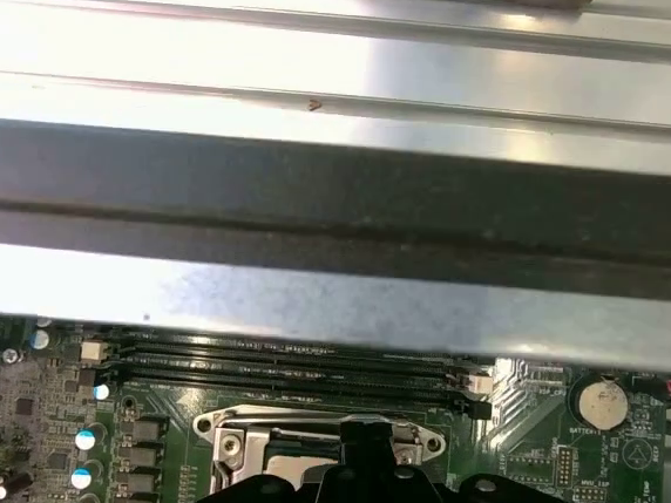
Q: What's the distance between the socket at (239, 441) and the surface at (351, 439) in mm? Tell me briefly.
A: About 61 millimeters apart.
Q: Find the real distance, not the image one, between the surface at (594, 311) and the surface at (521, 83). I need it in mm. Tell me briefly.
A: 215 millimeters
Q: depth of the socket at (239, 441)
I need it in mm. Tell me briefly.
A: Somewhere near 182 millimeters.
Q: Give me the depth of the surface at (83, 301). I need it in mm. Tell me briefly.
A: It's roughly 44 millimeters from the lens.
